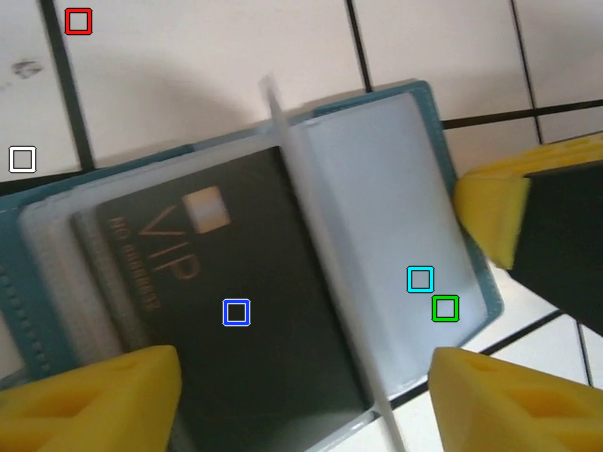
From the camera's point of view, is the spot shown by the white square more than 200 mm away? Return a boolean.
False

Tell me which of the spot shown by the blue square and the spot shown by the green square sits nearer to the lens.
The spot shown by the blue square.

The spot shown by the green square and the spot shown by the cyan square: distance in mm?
About 18 mm.

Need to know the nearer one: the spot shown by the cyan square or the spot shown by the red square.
The spot shown by the red square.

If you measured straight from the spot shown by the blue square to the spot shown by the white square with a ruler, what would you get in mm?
About 68 mm.

